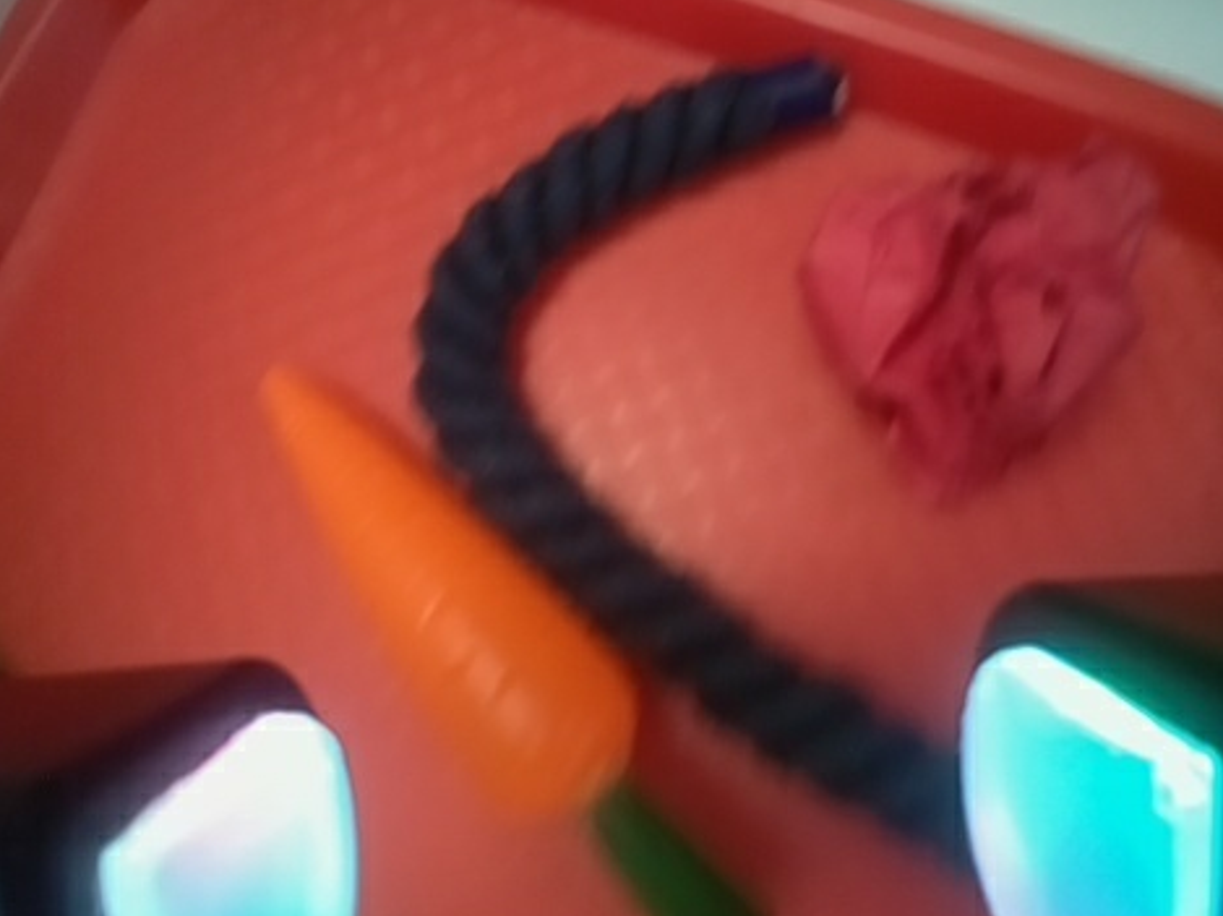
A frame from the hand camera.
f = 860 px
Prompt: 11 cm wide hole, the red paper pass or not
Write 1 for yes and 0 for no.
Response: 1

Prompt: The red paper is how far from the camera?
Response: about 12 cm

